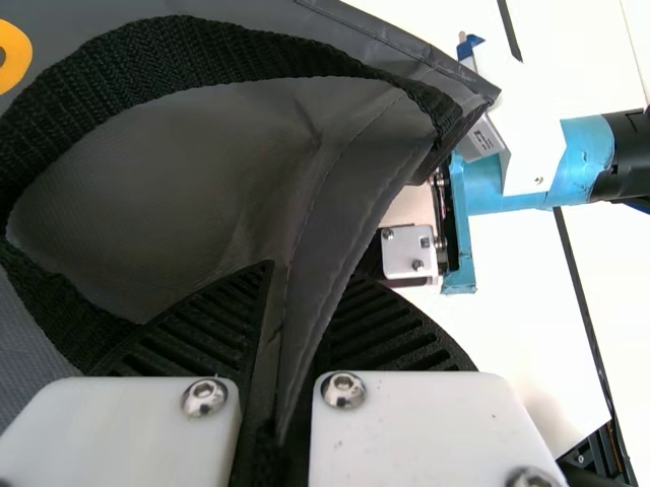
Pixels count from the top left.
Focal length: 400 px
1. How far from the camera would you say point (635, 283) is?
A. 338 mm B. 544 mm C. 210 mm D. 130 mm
B.
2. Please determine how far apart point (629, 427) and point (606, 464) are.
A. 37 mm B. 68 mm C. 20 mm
B.
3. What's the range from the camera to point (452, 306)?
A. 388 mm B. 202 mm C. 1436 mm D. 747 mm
A.
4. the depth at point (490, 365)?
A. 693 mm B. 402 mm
B.
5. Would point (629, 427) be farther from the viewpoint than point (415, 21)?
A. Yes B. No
A.
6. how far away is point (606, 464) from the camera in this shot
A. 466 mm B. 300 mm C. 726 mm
A.
